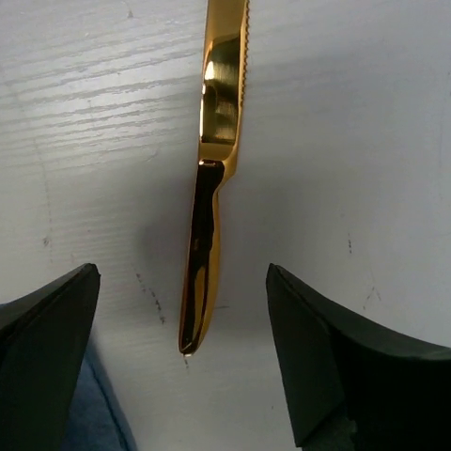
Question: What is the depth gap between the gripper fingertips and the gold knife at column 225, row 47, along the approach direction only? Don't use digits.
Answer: Eighty-two millimetres

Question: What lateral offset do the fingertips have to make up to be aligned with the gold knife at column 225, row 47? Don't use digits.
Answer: Right eighteen millimetres

